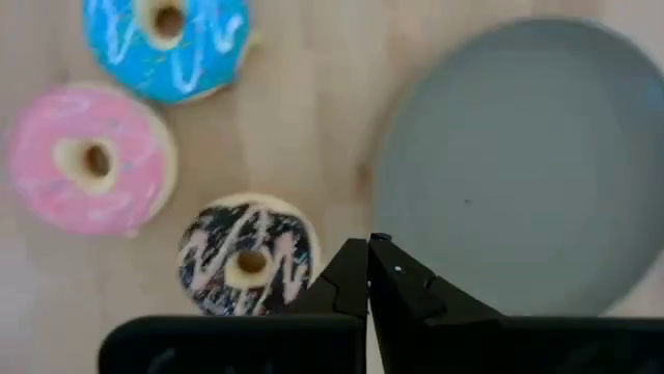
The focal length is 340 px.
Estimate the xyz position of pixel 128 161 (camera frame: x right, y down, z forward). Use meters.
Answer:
(-0.115, -0.015, 0.187)

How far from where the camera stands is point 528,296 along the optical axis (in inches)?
9.97

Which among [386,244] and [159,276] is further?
[159,276]

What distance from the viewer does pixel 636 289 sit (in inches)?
10.82

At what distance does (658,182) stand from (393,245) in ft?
0.938

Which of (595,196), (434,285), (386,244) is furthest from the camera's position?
(595,196)

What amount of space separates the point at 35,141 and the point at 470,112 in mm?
260

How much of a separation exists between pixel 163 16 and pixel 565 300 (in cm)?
35.0

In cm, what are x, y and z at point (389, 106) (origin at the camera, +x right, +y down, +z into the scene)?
(3.7, -5.4, 21.9)

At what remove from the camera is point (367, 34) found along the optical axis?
211 mm

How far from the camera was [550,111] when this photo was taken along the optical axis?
234 millimetres

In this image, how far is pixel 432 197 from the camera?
0.237m

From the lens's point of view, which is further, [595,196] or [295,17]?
[595,196]

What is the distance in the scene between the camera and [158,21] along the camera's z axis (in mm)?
185

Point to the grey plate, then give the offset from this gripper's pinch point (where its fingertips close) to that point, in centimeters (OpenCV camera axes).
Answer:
[529, 156], offset (13.1, -4.1, 13.0)

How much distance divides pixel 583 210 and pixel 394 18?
0.201 meters

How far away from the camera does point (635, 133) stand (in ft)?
0.806

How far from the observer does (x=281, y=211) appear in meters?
0.209
